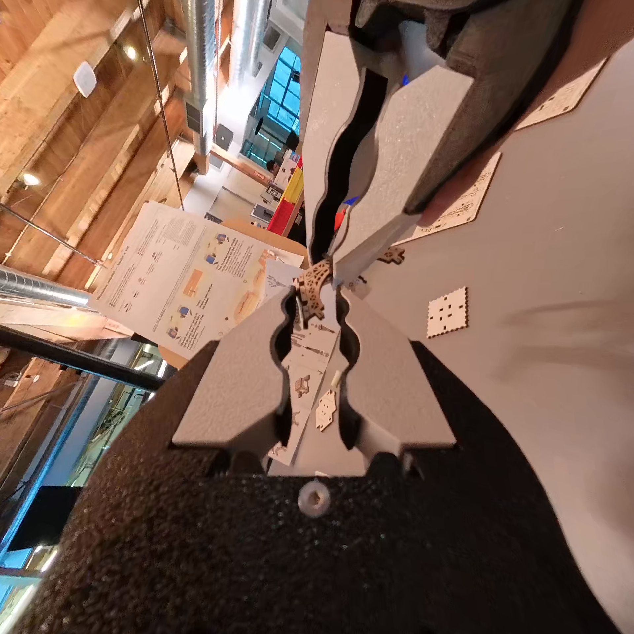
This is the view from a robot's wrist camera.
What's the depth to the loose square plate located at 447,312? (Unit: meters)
approx. 0.28 m
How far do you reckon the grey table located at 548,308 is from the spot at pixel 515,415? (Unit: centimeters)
approx. 8 cm
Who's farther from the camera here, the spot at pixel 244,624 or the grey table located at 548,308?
the grey table located at 548,308
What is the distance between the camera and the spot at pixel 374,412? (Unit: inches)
approx. 3 in
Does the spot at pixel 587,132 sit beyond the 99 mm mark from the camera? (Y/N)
Y
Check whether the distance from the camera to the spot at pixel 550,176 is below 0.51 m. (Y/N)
Y
